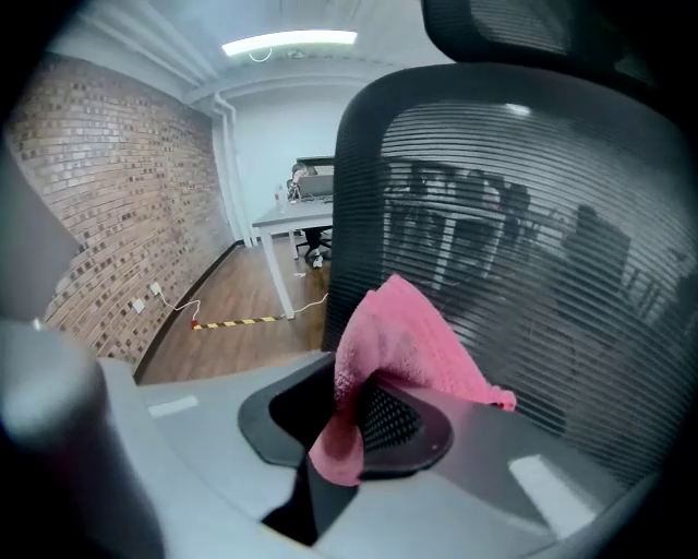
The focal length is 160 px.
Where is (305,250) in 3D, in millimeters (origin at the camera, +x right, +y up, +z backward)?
(-622, 347, -2313)

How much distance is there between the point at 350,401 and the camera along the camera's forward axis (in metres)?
0.09

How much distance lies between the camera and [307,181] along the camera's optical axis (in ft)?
4.55

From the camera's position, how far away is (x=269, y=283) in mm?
1637

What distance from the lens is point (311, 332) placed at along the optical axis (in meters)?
1.11

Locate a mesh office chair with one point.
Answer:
(522, 274)

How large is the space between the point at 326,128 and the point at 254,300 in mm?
2665

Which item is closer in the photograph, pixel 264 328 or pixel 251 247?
pixel 264 328

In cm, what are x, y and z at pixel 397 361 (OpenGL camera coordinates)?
(2.8, -5.0, -8.6)

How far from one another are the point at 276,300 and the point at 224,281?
91.5 cm

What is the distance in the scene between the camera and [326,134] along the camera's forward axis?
2.12m

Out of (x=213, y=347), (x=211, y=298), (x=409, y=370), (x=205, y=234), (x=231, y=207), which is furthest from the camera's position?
(x=231, y=207)

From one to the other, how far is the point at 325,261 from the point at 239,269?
1159 millimetres

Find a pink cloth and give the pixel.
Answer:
[398, 340]

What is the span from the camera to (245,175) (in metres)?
2.12

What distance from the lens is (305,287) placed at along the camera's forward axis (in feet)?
5.16

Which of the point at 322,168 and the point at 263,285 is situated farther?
the point at 322,168

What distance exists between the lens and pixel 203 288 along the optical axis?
1558 mm

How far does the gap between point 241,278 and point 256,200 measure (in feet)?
4.76
